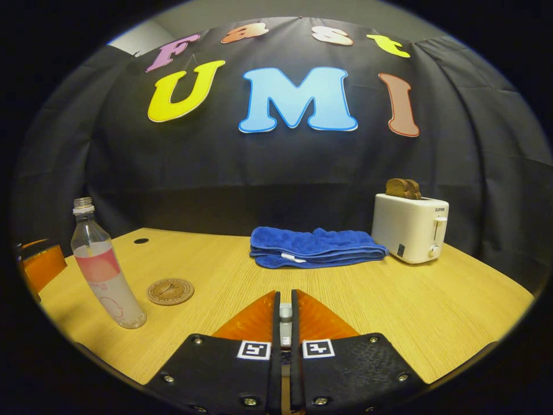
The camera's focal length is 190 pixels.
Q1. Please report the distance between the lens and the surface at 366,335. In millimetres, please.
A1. Close to 65 mm.

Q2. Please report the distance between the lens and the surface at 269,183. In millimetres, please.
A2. Close to 572 mm.

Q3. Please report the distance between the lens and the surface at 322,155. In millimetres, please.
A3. Close to 545 mm.

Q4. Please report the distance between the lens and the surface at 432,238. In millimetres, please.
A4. Close to 296 mm.

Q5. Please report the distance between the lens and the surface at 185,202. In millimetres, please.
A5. Close to 601 mm.

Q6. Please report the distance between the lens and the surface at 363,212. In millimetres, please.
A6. Close to 566 mm.

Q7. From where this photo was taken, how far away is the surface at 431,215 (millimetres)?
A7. Around 291 mm.

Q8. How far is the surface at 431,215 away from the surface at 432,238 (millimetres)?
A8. I'd say 62 mm.

